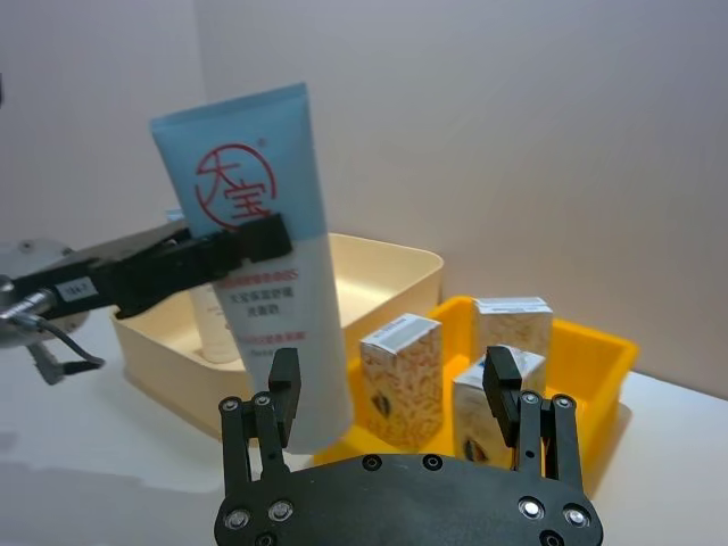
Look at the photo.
depth reading for the tube near (267, 286):
21 centimeters.
nearest to cam (the spot at (473, 386)|the spot at (610, 98)):
The spot at (473, 386).
shallower of the spot at (455, 333) and the spot at (337, 456):
The spot at (337, 456).
which nearer the spot at (505, 132) or the spot at (83, 64):
The spot at (505, 132).
the spot at (19, 323) depth from viewpoint:
20 centimeters.
the spot at (473, 386) ↔ the tube near (267, 286) distance:
14 centimeters.
the spot at (83, 64) distance from the spot at (455, 333):
67 centimeters.
measured distance the spot at (19, 323) to the spot at (505, 132):
45 centimeters.
